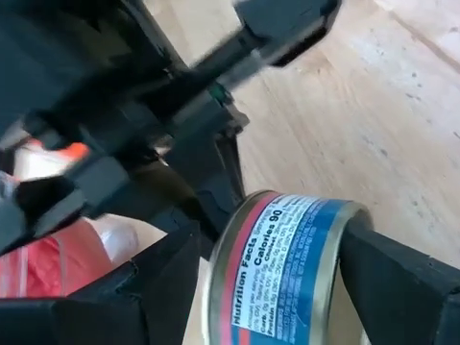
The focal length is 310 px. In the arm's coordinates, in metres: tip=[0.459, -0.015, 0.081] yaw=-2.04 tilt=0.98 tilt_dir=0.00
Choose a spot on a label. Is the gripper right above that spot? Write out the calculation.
Label: pixel (266, 259)
Where the gripper would land: (266, 230)
Error right in the picture ≈ 0.001 m
Error up in the picture ≈ -0.012 m
Picture right, in the arm's axes = (cos(yaw), sin(yaw)) = (cos(-2.04), sin(-2.04)) = (-0.452, -0.892)
Picture up, in the arm's axes = (-sin(yaw), cos(yaw)) = (0.892, -0.452)
Move = error right × picture right + error up × picture up = 0.001 × (-0.452, -0.892) + (-0.012) × (0.892, -0.452) = (-0.011, 0.005) m
New position = tip + move = (0.459, -0.015) + (-0.011, 0.005) = (0.448, -0.010) m
Length of the move = √((-0.011)² + 0.005²) = 0.012 m
Lined up (within 0.02 m)? 0.012 < 0.02, so yes
